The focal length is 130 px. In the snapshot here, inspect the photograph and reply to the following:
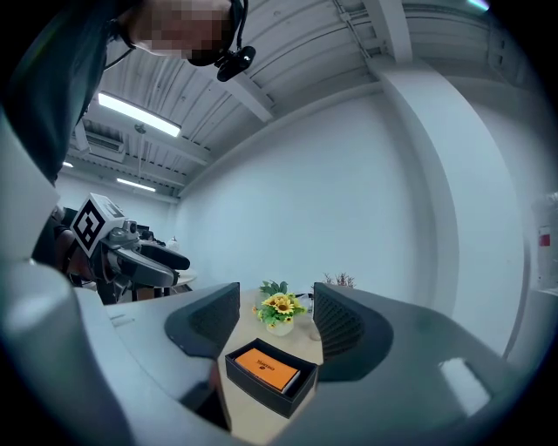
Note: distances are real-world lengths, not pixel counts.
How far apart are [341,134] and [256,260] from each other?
147.7 cm

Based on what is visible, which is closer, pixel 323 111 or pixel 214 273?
pixel 323 111

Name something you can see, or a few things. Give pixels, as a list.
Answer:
- container [271, 395]

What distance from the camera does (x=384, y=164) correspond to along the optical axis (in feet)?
2.484

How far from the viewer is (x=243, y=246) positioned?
1504mm

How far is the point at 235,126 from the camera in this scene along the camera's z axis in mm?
1829

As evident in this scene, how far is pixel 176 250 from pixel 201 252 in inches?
45.43

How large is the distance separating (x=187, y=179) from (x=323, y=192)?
393.7 centimetres

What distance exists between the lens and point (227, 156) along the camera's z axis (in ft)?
6.795

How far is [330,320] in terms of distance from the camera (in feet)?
0.227

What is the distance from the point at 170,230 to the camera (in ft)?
12.310

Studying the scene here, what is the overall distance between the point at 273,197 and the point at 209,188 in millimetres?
1712

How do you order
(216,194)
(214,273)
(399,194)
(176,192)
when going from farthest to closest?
(176,192) > (216,194) > (214,273) > (399,194)

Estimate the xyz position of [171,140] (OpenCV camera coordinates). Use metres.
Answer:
(-1.955, -1.433, 1.732)

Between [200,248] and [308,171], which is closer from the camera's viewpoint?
[308,171]

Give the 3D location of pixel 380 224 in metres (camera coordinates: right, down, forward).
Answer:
(0.653, 0.025, 0.738)

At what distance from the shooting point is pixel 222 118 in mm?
1652

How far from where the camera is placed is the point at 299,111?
1193 mm
